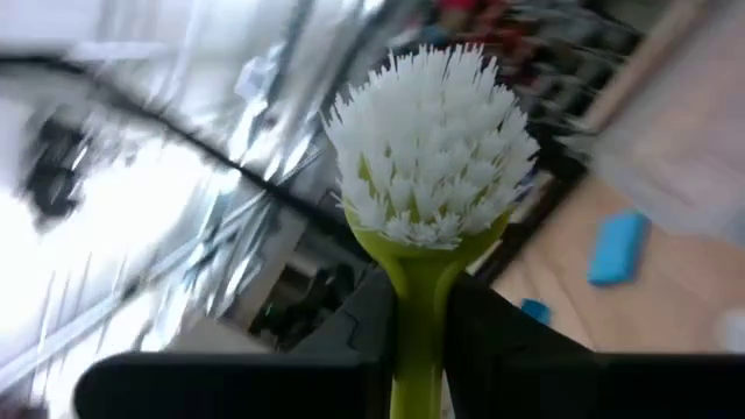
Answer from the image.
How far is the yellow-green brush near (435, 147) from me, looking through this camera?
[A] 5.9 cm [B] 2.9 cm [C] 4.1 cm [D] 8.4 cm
D

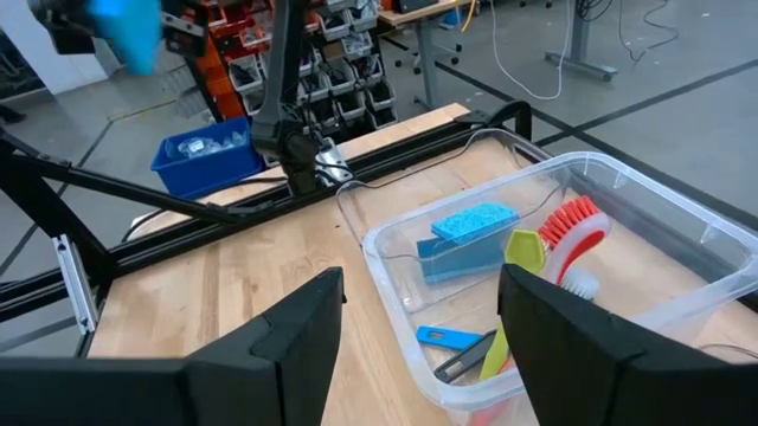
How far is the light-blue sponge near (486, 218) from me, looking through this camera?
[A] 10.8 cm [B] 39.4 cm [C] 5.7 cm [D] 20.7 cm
B

